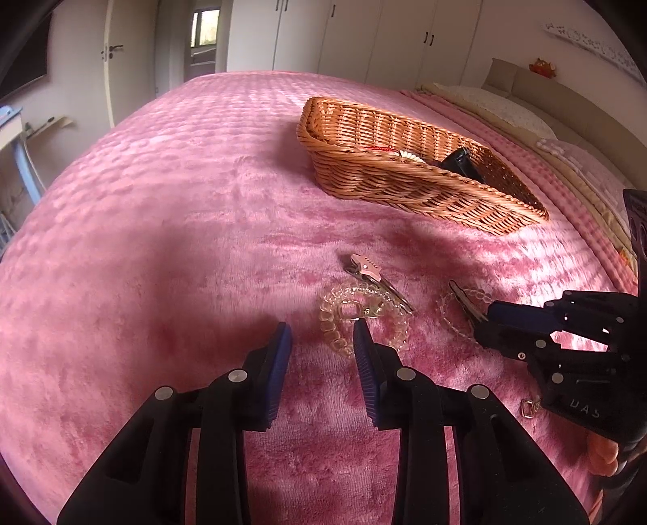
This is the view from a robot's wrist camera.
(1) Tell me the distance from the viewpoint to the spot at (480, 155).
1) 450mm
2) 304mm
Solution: 2
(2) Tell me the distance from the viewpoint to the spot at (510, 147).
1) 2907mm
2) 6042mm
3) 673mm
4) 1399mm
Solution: 3
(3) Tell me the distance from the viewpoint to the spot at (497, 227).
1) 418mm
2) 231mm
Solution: 2
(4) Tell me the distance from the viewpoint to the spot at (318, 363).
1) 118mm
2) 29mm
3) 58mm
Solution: 1
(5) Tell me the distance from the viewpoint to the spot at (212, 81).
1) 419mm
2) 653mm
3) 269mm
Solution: 2
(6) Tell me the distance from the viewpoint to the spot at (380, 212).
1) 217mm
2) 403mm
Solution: 1
